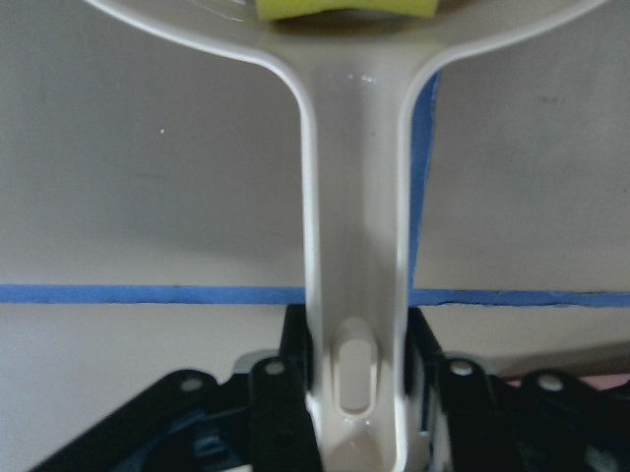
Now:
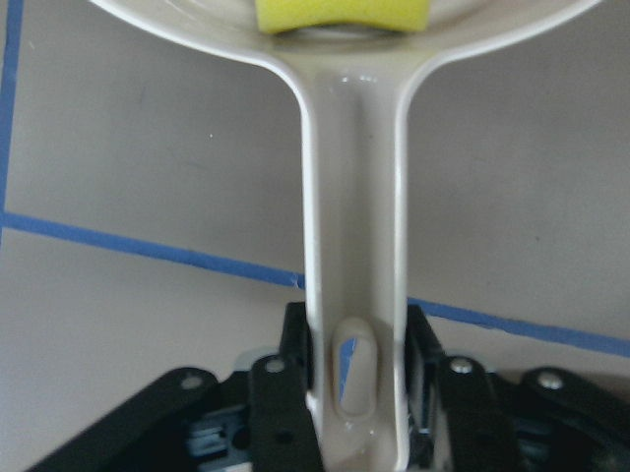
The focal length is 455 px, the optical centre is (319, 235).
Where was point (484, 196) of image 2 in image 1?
[586, 165]
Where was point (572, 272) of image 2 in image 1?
out of view
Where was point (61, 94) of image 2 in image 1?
out of view
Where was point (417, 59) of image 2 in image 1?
moved
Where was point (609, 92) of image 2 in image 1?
out of view
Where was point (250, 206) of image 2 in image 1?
[237, 251]
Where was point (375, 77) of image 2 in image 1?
moved
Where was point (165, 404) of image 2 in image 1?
on the gripper
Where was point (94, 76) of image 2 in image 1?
out of view
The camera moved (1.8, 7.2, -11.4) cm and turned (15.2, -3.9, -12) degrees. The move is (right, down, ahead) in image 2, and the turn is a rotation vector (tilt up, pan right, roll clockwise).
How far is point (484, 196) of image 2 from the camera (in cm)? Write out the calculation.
Same point in image 1: (586, 165)
Lens distortion: small
Corrected for the turn = (586, 165) rotated by (-15.2, 3.9, 12) degrees = (629, 349)
Parallax in y = 349 - 196 = 153 px
Pixels from centre = 349 - 235 = 114 px
Depth = (focal length * move down - pixels from centre * move ahead) / parallax = (455 * 7.2 - 114 * (-11.4)) / 153 = (3276 - (-1299.6)) / 153 = 4575.6 / 153 = 29.9 cm
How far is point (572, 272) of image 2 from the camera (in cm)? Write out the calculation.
Same point in image 1: out of view, so can't triangulate
Depth ~ 29.9 cm
